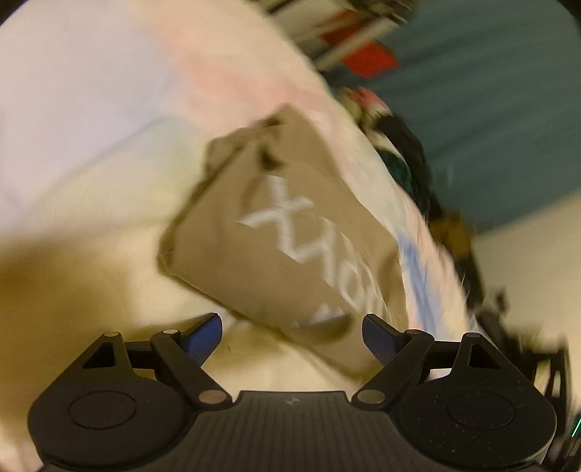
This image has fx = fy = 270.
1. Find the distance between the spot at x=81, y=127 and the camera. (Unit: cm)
Approximately 10.0 centimetres
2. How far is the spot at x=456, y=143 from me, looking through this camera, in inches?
Approximately 53.4 inches
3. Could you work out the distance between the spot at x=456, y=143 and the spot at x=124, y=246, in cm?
Approximately 179.6 centimetres
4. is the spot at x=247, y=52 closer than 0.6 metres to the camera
Yes
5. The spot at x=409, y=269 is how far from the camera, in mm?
Approximately 470 millimetres
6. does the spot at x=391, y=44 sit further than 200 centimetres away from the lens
No
